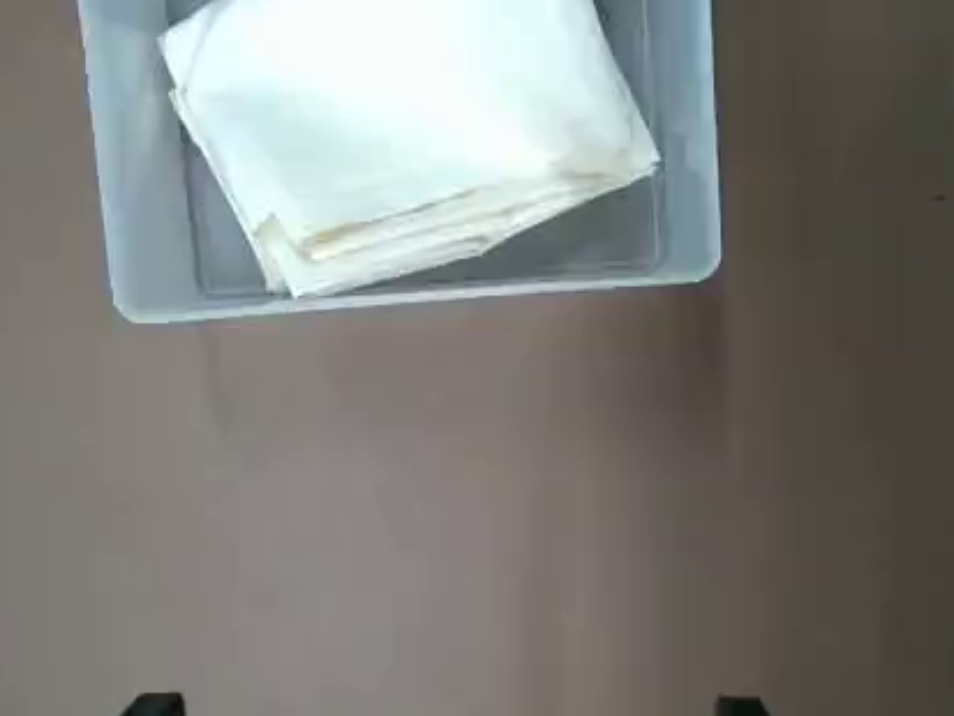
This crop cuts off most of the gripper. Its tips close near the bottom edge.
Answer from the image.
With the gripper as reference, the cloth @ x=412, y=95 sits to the left.
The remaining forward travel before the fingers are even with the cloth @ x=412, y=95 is 0.39 meters.
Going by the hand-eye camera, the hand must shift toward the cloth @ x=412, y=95 up.
